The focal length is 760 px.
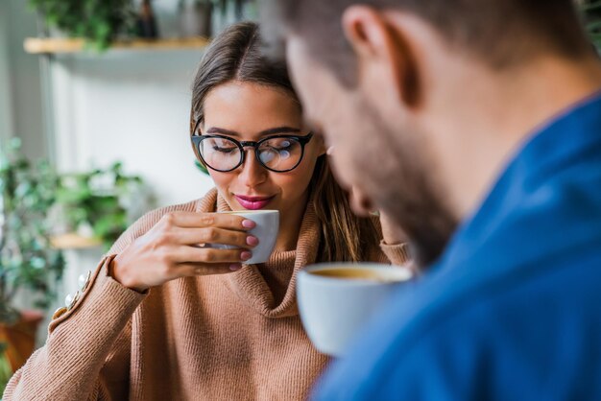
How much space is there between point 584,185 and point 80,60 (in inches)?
143

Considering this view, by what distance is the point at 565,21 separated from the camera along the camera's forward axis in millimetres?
530

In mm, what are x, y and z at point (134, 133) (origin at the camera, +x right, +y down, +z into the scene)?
(-821, -331, 3744)

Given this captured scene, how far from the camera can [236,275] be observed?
1424 mm

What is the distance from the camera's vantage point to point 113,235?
3.57 m

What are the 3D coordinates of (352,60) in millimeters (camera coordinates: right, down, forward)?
(39, -104, 560)

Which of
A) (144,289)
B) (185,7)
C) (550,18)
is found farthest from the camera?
(185,7)

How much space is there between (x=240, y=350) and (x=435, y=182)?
3.20 ft

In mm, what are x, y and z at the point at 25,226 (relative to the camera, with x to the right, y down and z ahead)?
(-1241, 119, 3408)

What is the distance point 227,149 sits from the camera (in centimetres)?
133

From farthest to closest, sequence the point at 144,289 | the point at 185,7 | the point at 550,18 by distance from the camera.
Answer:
the point at 185,7 → the point at 144,289 → the point at 550,18

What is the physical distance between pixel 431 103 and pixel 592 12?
85.1 inches

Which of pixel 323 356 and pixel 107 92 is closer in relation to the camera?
pixel 323 356

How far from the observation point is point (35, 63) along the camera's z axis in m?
3.80

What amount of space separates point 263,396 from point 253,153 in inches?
17.8

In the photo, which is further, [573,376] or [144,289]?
[144,289]

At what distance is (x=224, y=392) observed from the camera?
1405 mm

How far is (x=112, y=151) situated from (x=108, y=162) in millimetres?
67

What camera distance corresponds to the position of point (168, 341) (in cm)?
147

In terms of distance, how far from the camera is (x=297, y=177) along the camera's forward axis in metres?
1.36

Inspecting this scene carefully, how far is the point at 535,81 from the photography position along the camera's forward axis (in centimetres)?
50

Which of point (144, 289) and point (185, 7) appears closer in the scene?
point (144, 289)

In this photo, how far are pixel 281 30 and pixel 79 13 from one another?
10.1ft
